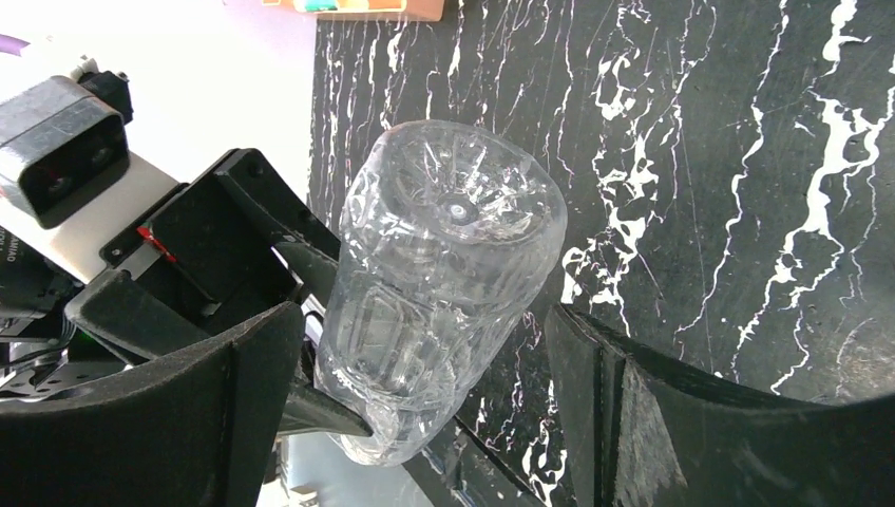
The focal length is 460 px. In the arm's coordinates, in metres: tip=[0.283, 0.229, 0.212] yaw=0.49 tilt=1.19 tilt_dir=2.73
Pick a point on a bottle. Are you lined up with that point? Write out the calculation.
Bottle: at (452, 226)
Where the gripper would land if lowered vertically: (422, 310)
Offset right in the image ≈ 0.027 m
Offset up in the image ≈ 0.027 m
Image right, in the arm's axes = (cos(yaw), sin(yaw)) = (cos(0.49), sin(0.49)) = (0.882, 0.471)
Image up, in the arm's axes = (-sin(yaw), cos(yaw)) = (-0.471, 0.882)
Move = offset right × image right + offset up × image up = 0.027 × (0.882, 0.471) + 0.027 × (-0.471, 0.882) = (0.011, 0.037) m
Target = tip + move = (0.283, 0.229) + (0.011, 0.037) = (0.294, 0.266) m
Distance to move = √(0.011² + 0.037²) = 0.039 m
Lined up (within 0.02 m)? 0.039 ≥ 0.02, so no
